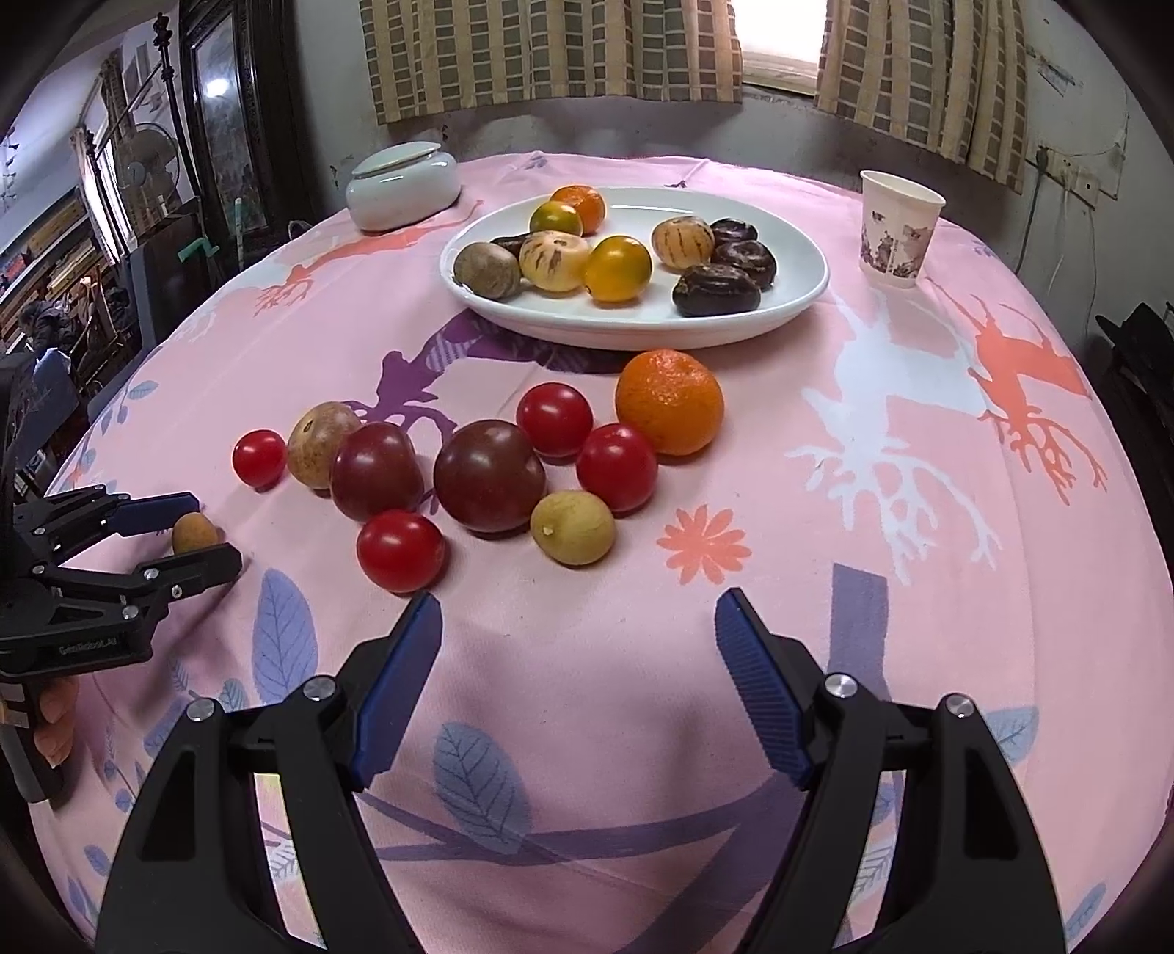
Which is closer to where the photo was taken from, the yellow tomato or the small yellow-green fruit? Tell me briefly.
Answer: the small yellow-green fruit
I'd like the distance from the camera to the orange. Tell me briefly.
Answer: Looks like 0.164m.
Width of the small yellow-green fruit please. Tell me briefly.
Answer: 0.028m wide.
